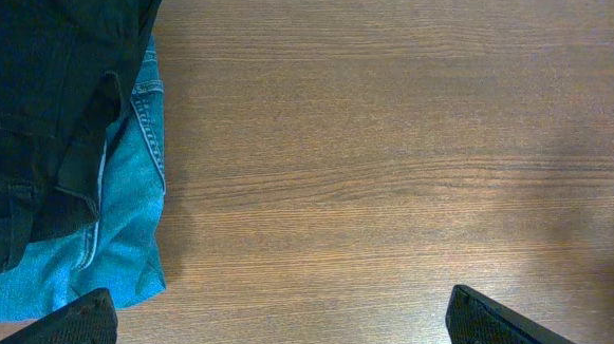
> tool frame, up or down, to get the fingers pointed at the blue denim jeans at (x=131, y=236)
Down
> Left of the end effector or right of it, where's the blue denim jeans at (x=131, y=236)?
Left
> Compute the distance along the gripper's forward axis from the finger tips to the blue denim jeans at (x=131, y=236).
Approximately 17.8 centimeters
